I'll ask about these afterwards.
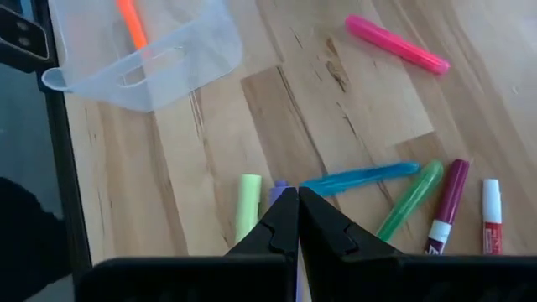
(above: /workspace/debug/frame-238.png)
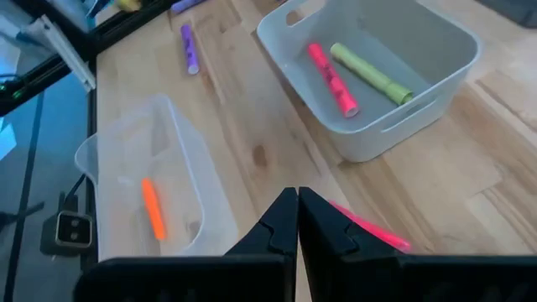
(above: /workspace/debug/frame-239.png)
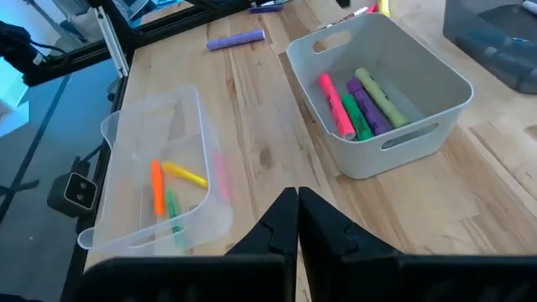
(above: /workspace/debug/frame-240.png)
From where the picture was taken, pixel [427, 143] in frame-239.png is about 27.3 centimeters away.
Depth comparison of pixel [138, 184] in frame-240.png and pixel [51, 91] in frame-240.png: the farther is pixel [51, 91] in frame-240.png.
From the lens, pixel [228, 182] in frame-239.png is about 33.5 centimeters away.
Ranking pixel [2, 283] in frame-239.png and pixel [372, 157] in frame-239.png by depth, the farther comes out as pixel [2, 283] in frame-239.png.
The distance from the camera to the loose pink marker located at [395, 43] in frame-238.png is 21.7 centimeters.
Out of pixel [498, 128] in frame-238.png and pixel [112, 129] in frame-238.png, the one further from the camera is pixel [112, 129] in frame-238.png.
